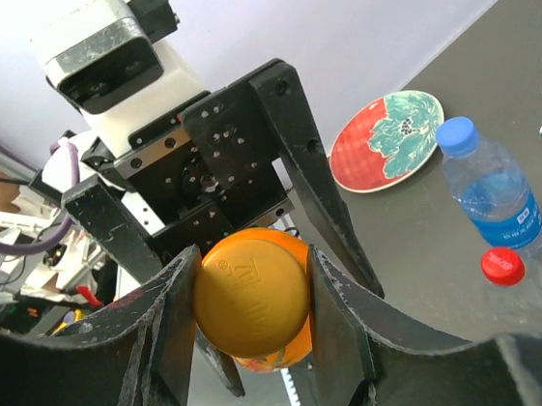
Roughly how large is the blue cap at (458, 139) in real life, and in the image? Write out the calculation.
True span ≈ 3.6 cm
Opposite edges: (448, 119), (466, 154)
Span in the image = sqrt((466 - 448)^2 + (154 - 119)^2) = 39 px
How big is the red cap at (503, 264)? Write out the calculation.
True span ≈ 3.1 cm
Opposite edges: (503, 247), (503, 285)
Span in the image = 285 - 247 = 38 px
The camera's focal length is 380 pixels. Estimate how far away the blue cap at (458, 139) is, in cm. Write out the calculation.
Distance = focal length * true span / span in the image = 380 * 3.6 / 39 = 35.1 cm
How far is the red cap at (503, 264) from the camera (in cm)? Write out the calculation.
Distance = focal length * true span / span in the image = 380 * 3.1 / 38 = 31.0 cm
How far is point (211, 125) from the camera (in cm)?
18.9
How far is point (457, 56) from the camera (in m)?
0.686
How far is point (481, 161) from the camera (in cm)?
33.6
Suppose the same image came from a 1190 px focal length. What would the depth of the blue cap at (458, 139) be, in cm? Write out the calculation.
Distance = focal length * true span / span in the image = 1190 * 3.6 / 39 = 109.8 cm
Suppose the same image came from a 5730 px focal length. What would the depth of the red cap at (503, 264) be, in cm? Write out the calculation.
Distance = focal length * true span / span in the image = 5730 * 3.1 / 38 = 467.4 cm
